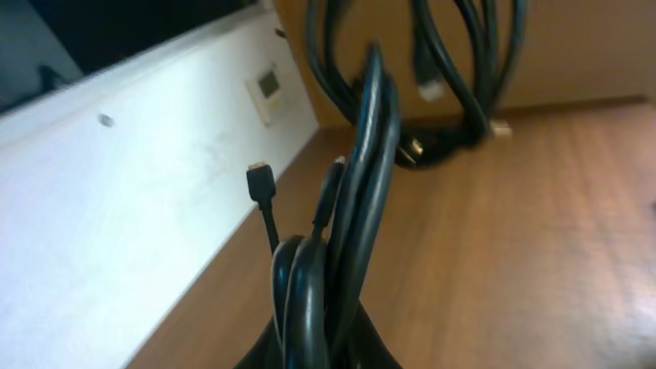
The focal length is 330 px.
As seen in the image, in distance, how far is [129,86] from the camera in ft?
1.833

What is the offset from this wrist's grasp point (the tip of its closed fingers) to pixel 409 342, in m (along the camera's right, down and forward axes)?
(0.106, 0.171, 0.334)

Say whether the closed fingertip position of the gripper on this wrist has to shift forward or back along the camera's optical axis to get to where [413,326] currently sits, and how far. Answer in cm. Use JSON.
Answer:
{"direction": "forward", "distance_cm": 35.0}

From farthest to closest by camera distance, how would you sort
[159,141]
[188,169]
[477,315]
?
[188,169], [159,141], [477,315]

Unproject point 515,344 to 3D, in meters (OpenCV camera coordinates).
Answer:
(0.220, 0.188, 0.388)

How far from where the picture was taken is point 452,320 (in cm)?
43.6

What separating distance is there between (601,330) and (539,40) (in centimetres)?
61.0

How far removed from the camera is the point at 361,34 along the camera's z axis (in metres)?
0.855

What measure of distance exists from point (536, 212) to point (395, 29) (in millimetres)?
541

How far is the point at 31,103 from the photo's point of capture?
1.540 feet

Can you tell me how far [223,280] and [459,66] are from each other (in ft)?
2.394

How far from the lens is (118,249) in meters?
0.537

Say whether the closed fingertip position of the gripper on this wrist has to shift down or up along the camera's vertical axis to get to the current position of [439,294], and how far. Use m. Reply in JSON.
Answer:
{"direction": "down", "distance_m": 0.122}

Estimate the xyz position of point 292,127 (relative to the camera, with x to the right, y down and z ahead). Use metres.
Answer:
(-0.103, -0.164, 0.953)

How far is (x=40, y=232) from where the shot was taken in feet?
1.471

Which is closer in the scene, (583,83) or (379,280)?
(379,280)

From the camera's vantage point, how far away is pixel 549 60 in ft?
2.404

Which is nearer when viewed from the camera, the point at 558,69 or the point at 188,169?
the point at 188,169

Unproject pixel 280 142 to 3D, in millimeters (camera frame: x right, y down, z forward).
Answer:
(-132, -115, 908)

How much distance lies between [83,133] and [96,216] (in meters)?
0.128

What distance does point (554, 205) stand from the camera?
0.535 m

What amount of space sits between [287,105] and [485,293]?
68.7 centimetres

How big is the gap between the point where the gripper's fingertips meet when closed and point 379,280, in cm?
45.1

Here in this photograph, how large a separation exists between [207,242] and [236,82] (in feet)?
1.207

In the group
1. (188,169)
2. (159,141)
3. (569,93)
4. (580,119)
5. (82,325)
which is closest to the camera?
(82,325)

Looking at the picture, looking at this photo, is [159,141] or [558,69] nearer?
[159,141]

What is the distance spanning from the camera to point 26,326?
43.4 cm
